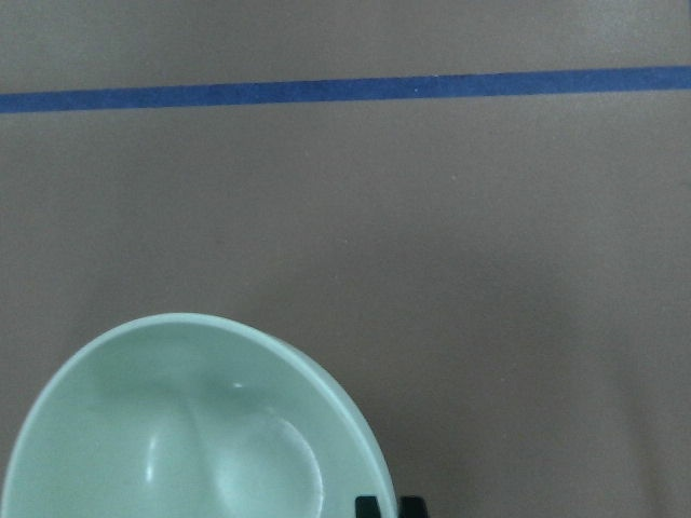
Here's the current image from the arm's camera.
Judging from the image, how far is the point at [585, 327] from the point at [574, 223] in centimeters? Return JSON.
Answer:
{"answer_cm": 4.1}
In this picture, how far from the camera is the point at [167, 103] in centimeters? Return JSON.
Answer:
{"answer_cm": 23.0}
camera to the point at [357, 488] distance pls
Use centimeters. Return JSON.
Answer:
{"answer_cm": 18.2}
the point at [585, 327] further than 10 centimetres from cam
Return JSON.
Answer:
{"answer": true}
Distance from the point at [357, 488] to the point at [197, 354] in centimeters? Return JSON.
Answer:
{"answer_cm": 7.7}
